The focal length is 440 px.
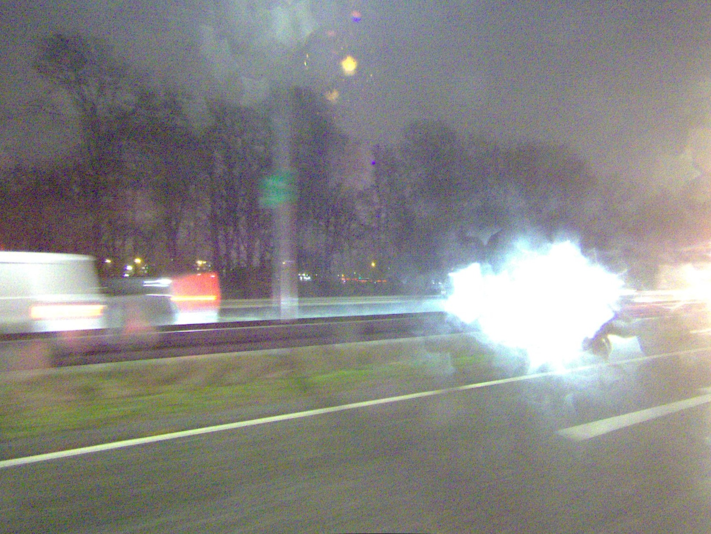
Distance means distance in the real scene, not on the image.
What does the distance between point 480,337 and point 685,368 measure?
125 inches

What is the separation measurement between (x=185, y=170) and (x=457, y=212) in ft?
55.5

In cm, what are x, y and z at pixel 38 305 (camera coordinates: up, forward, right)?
(-60, 728, -501)

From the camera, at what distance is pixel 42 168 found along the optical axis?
31.3m

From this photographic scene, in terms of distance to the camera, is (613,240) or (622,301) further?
(613,240)

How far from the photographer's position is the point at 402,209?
3952cm

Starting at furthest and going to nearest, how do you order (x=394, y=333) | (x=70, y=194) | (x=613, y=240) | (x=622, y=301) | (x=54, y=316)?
(x=613, y=240) > (x=70, y=194) > (x=622, y=301) > (x=54, y=316) > (x=394, y=333)

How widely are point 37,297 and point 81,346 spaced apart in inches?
121

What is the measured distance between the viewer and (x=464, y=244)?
87.3 ft

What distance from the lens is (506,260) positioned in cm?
3260

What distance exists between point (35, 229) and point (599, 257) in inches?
1281

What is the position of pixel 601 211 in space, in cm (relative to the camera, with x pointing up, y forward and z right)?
(371, 2927, 1705)

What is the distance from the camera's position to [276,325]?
598 centimetres

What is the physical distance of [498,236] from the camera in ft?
95.2

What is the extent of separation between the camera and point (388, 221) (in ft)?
129

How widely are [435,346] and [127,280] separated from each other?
5.47 metres

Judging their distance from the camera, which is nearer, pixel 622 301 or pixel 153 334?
pixel 153 334

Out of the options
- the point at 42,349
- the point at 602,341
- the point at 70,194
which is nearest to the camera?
the point at 42,349

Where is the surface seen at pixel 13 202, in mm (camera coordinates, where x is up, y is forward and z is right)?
(2471, 18350, -13553)

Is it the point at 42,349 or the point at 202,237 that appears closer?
the point at 42,349

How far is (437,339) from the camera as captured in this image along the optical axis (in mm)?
7816

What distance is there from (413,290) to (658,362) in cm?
1645

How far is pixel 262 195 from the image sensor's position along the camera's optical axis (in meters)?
6.66
